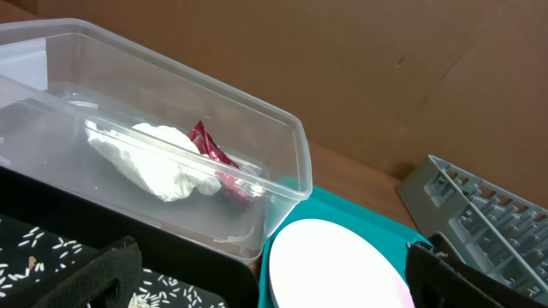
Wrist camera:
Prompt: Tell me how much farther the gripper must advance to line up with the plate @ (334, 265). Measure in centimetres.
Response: 17.2 centimetres.

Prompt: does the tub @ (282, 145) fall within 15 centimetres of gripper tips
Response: No.

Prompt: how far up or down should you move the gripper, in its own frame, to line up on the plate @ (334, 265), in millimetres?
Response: Down 196 millimetres.

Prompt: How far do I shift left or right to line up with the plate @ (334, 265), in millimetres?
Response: Right 72 millimetres.

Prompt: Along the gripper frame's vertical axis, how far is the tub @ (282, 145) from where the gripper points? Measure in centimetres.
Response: Down 9.0 centimetres.

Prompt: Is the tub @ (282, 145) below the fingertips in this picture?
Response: No.

